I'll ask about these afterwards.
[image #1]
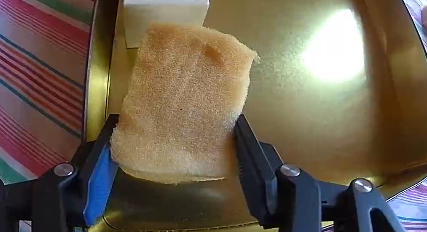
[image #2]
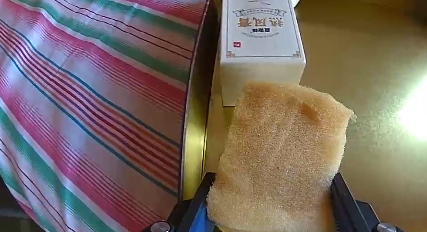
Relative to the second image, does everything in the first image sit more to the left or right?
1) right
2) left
2
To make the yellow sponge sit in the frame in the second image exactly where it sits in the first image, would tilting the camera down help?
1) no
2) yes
2
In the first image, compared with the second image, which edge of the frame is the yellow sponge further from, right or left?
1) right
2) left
1
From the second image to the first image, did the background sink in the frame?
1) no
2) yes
1
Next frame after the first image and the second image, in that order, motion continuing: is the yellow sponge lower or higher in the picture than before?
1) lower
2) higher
1
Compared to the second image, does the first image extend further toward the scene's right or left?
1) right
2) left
1
